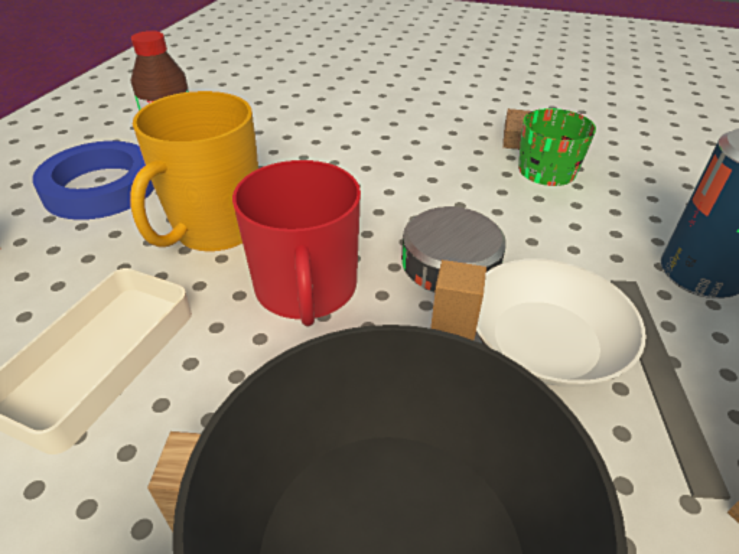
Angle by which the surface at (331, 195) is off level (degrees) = 88
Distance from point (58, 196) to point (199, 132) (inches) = 6
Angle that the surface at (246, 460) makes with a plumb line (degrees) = 16
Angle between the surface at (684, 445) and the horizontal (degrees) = 1
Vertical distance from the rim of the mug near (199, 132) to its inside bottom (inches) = 4
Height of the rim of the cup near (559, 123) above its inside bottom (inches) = 2
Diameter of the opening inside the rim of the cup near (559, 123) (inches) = 3
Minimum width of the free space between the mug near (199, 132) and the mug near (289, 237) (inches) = 1
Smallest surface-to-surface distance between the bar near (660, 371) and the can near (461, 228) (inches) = 4
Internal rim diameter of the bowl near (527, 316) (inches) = 5
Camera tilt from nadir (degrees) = 48
